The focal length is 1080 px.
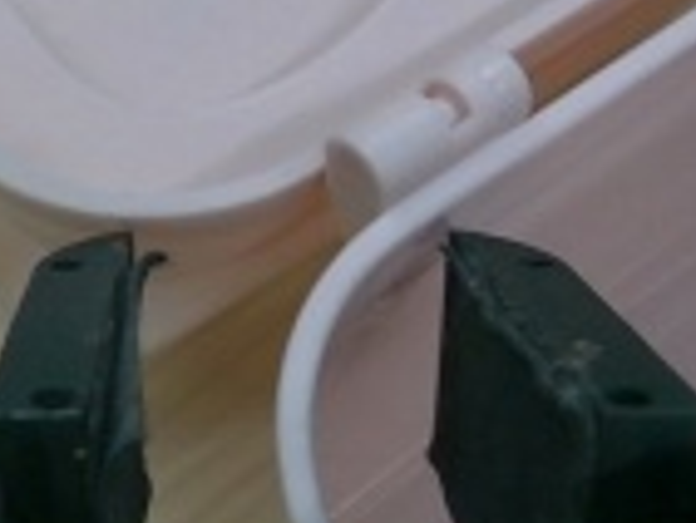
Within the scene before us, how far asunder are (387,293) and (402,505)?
0.406 ft

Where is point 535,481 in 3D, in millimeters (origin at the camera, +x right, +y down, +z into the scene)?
(13, 16, 78)

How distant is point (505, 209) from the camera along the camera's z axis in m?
0.108

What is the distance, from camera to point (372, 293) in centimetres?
9.2

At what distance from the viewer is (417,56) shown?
14.4 cm

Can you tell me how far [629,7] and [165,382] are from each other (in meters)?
0.120

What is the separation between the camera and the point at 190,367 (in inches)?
8.77

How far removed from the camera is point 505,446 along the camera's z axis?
0.083 m

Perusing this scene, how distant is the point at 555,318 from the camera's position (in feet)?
0.271

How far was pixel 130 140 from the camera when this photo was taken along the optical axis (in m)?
0.131

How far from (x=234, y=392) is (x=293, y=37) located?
0.089 m

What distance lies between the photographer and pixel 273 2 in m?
0.163

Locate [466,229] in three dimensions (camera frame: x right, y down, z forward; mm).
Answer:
(10, -3, 98)

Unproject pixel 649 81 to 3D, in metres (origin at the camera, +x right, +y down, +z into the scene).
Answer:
(0.032, -0.019, 0.120)

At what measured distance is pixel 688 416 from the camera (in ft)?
0.236
